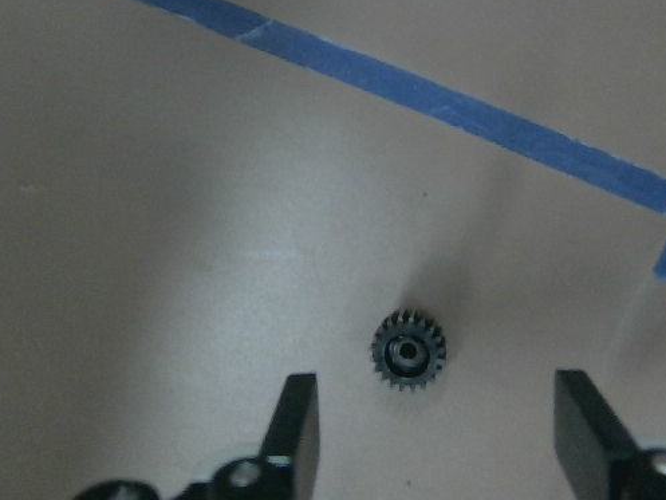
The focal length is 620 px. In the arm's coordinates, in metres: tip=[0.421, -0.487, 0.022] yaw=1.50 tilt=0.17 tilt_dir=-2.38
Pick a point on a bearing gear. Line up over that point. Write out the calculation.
Bearing gear: at (408, 346)
Going straight down, the gripper lands at: (440, 379)
Error right in the picture ~ -0.009 m
Error up in the picture ~ 0.010 m
Picture right, in the arm's axes = (cos(yaw), sin(yaw)) = (cos(1.50), sin(1.50)) = (0.071, 0.997)
Picture up, in the arm's axes = (-sin(yaw), cos(yaw)) = (-0.997, 0.071)
Move = error right * picture right + error up * picture up = -0.009 * (0.071, 0.997) + 0.010 * (-0.997, 0.071) = (-0.011, -0.008) m
Target = tip + move = (0.421, -0.487) + (-0.011, -0.008) = (0.410, -0.495) m
Length of the move = sqrt((-0.011)**2 + (-0.008)**2) = 0.014 m
Lined up already (within 0.02 m)? 0.014 < 0.02, so yes
